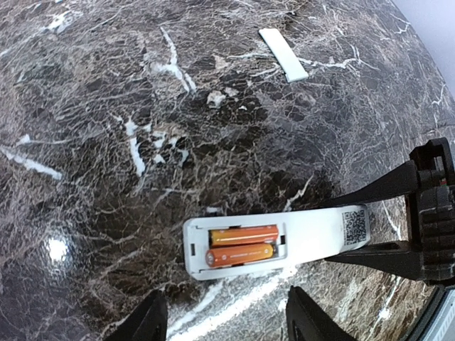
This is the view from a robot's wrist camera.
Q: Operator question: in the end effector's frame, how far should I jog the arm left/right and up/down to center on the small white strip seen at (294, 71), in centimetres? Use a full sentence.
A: In the gripper frame, pointing the fingers straight at the small white strip seen at (294, 71) calls for a shift of 6.5 cm right and 8.8 cm up.
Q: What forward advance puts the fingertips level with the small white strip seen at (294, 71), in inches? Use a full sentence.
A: Only counting the approach direction, the small white strip seen at (294, 71) is forward of the fingertip plane by 6.5 in.
